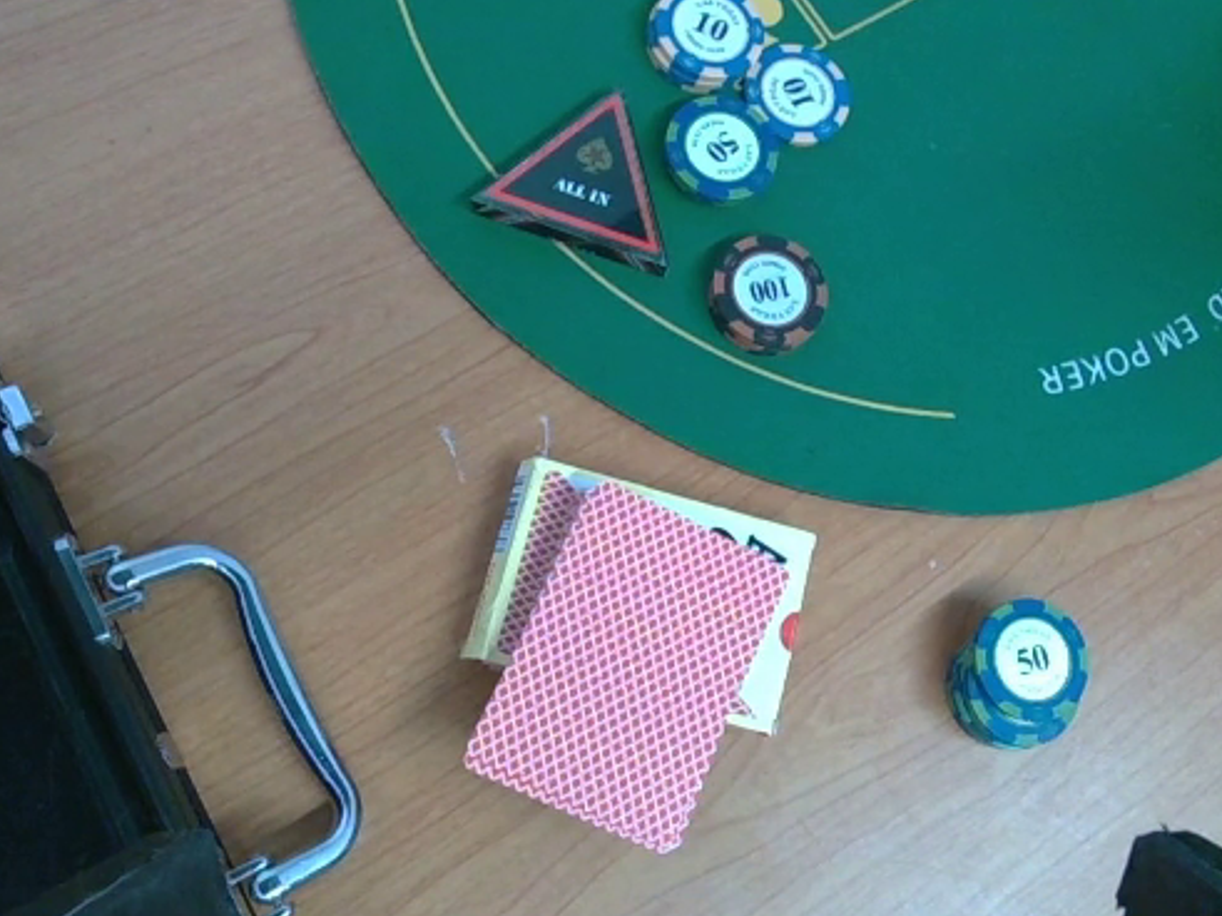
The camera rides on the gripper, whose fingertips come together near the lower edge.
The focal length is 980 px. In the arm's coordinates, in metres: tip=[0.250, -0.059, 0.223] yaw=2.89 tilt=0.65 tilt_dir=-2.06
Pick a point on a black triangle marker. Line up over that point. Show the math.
Black triangle marker: pixel (578, 192)
Where the gripper would land: (557, 794)
Offset right in the picture ≈ 0.004 m
Offset up in the picture ≈ 0.194 m
Picture right, in the arm's axes = (cos(yaw), sin(yaw)) = (cos(2.89), sin(2.89)) = (-0.969, 0.249)
Picture up, in the arm's axes = (-sin(yaw), cos(yaw)) = (-0.249, -0.969)
Move = offset right × picture right + offset up × picture up = 0.004 × (-0.969, 0.249) + 0.194 × (-0.249, -0.969) = (-0.052, -0.187) m
New position = tip + move = (0.250, -0.059) + (-0.052, -0.187) = (0.198, -0.246) m
Length of the move = √((-0.052)² + (-0.187)²) = 0.194 m
Lined up before the move (within 0.02 m)? 0.194 ≥ 0.02, so no
